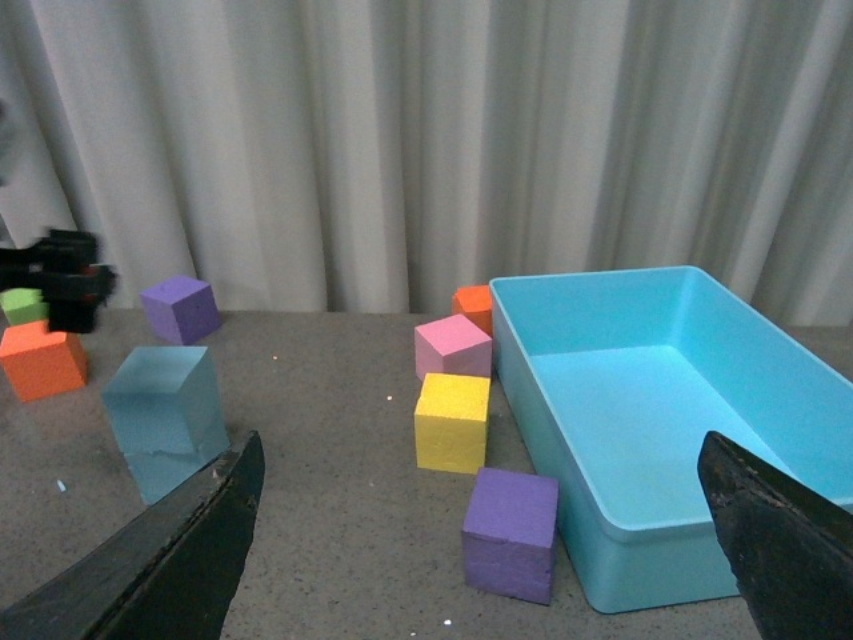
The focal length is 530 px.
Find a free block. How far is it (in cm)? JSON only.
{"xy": [43, 360], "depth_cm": 55.0}
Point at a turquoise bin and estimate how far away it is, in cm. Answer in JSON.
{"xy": [623, 366], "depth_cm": 60.4}
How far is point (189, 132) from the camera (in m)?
0.634
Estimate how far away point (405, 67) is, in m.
0.603
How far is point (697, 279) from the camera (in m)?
0.584
